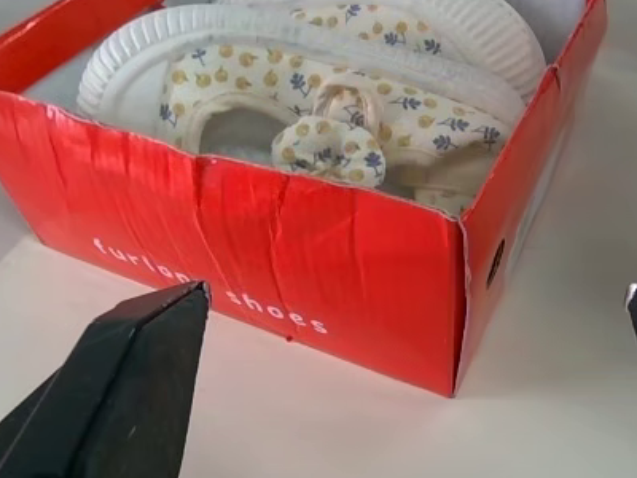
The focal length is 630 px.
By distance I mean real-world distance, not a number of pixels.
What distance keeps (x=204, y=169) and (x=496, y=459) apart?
4.60 inches

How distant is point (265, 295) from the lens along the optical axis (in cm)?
20.3

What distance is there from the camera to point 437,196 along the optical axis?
0.202m

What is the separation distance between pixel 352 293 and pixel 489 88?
90mm

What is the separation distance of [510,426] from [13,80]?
8.52 inches

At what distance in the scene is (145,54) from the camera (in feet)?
0.800

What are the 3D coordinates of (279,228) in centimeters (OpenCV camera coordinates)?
(-1.0, -0.3, 17.4)

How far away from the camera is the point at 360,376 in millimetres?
203

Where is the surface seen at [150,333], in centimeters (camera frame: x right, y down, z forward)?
(-2.1, 1.2, 7.9)

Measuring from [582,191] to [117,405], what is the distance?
228 mm

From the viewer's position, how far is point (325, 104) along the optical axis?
220 mm

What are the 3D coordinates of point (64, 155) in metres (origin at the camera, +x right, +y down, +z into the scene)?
(-0.080, -0.026, 0.206)

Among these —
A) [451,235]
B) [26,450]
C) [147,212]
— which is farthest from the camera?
[147,212]

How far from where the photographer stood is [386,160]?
20.6 cm

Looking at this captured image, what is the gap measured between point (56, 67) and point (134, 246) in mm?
88

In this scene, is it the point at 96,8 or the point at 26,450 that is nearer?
the point at 26,450

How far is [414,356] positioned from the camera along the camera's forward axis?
186mm

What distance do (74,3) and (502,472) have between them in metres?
0.235

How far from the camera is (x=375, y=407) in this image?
19.4 centimetres

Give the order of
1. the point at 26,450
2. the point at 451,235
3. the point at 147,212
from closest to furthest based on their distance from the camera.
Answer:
the point at 26,450 → the point at 451,235 → the point at 147,212

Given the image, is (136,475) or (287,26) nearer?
(136,475)

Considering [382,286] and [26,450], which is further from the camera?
[382,286]

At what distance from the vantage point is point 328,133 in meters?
0.205
